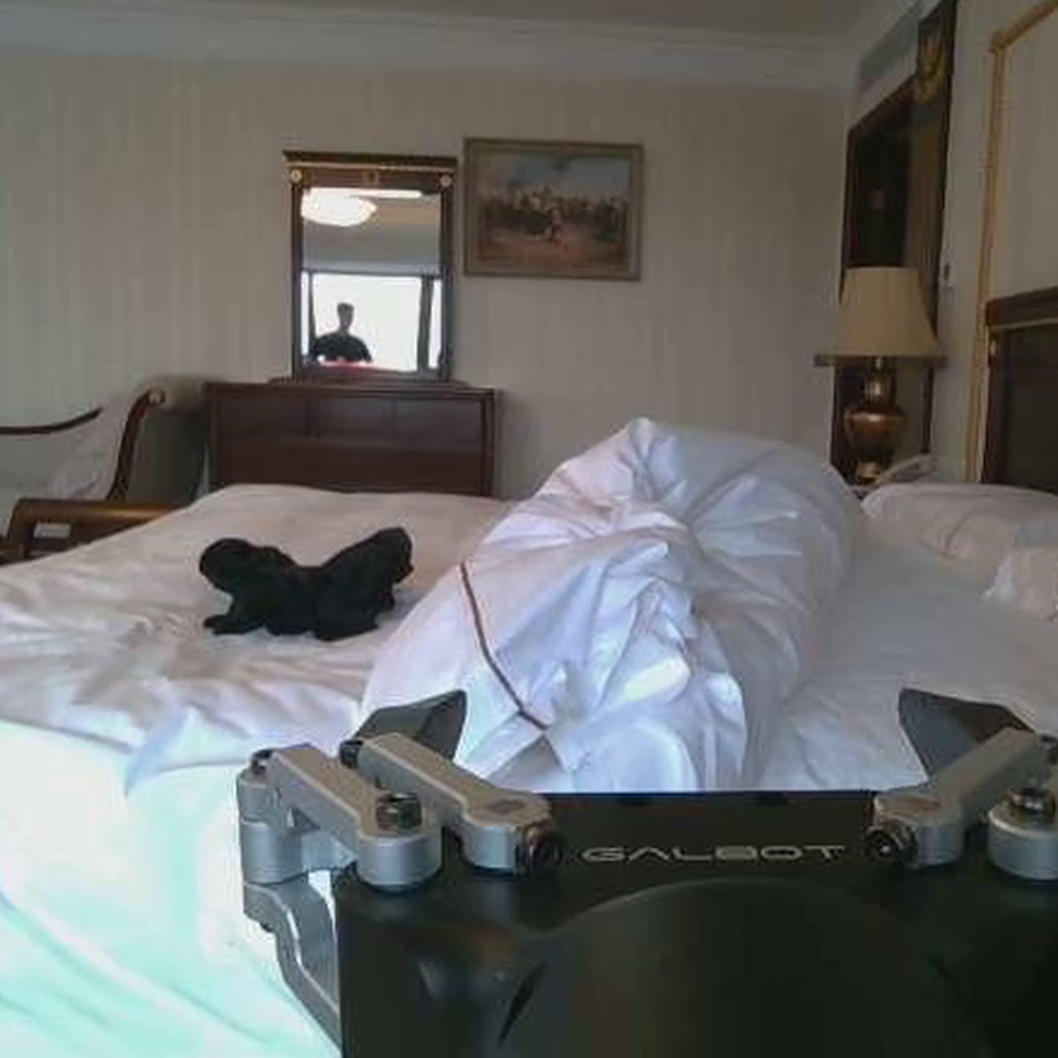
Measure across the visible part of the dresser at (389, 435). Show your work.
Physical size ~ 113.4 cm
Edges: (211, 429), (493, 440)
Size in the image = sqrt((493 - 211)**2 + (440 - 429)**2) = 282 px
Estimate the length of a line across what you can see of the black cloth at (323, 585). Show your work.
Physical size ~ 21.7 cm
Edges: (224, 592), (399, 581)
Size in the image = sqrt((399 - 224)**2 + (592 - 581)**2) = 175 px
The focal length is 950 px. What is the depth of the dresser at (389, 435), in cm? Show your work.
Depth = focal length * physical size / size in the image = 950 * 113.4 / 282 = 382.0 cm
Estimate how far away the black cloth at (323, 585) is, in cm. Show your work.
Depth = focal length * physical size / size in the image = 950 * 21.7 / 175 = 117.8 cm
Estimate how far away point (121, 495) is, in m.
3.581
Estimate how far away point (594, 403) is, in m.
4.419
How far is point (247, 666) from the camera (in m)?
0.992
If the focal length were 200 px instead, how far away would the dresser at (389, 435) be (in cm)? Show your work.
Depth = focal length * physical size / size in the image = 200 * 113.4 / 282 = 80.4 cm
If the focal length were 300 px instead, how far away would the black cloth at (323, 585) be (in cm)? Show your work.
Depth = focal length * physical size / size in the image = 300 * 21.7 / 175 = 37.2 cm
